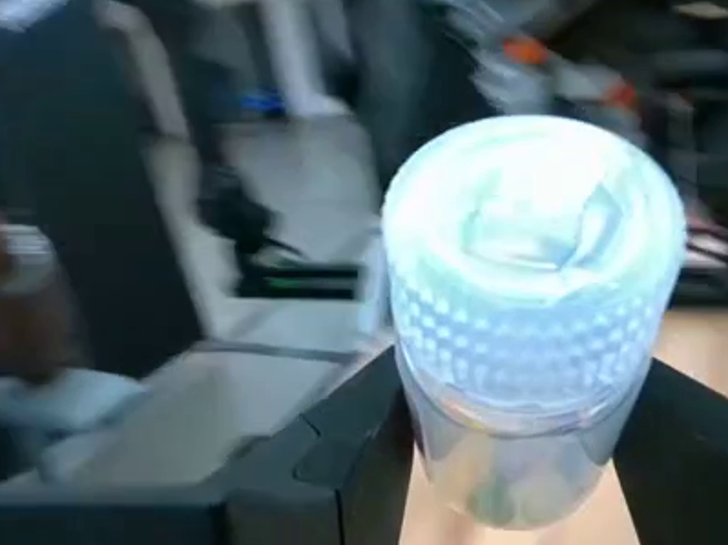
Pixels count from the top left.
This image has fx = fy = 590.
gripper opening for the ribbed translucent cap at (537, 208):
0.028 m
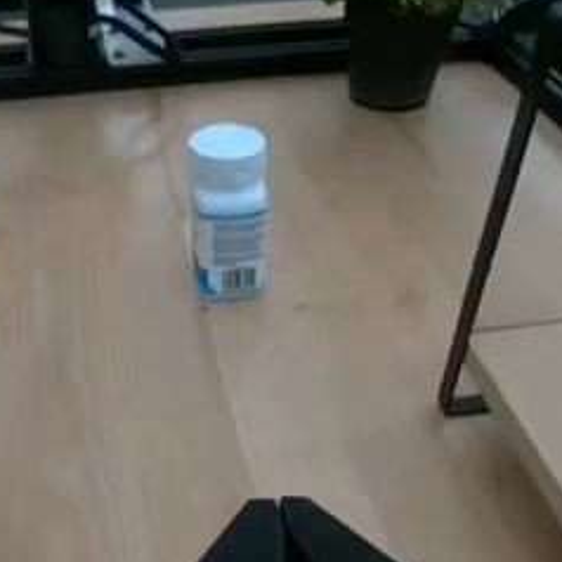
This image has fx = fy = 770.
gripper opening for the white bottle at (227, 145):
0.037 m
